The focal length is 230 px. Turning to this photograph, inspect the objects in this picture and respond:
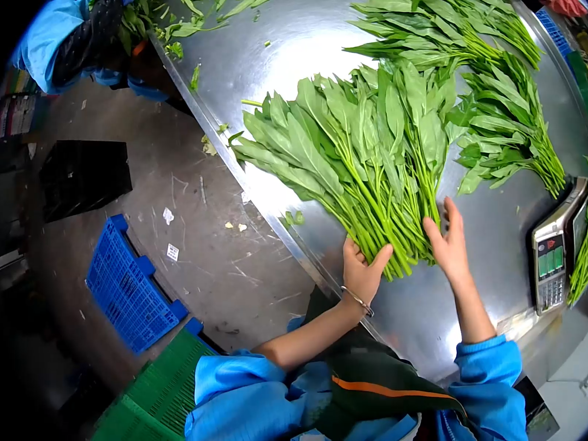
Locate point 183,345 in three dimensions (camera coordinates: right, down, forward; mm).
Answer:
(-827, 901, 1325)

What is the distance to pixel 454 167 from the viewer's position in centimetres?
36.3

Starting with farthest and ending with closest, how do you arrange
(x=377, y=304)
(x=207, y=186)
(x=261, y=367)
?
(x=207, y=186) → (x=377, y=304) → (x=261, y=367)

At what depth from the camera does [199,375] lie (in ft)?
0.703

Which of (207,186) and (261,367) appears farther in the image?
(207,186)

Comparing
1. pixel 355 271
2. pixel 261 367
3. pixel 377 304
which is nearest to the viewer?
pixel 261 367

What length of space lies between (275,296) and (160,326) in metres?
1.126

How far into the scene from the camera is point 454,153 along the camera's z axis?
0.358 m

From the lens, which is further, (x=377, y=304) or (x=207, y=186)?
(x=207, y=186)

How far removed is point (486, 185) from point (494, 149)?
8.3 centimetres

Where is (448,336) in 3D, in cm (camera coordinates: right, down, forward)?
(39.7, 31.4, 43.5)

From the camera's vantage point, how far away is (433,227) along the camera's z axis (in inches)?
12.24

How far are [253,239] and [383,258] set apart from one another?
1051 mm

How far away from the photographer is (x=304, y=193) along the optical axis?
39.4 centimetres

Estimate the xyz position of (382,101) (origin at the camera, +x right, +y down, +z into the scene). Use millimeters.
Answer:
(141, -196, 314)

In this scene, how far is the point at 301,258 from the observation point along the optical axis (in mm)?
413

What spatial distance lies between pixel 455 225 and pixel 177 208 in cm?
150.4

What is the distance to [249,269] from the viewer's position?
136.5 centimetres

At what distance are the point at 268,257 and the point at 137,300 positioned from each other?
1.287 metres

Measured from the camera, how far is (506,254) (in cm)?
37.1

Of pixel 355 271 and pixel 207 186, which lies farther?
pixel 207 186

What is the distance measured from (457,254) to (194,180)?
138.4 cm

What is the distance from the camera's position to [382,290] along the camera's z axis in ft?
1.425
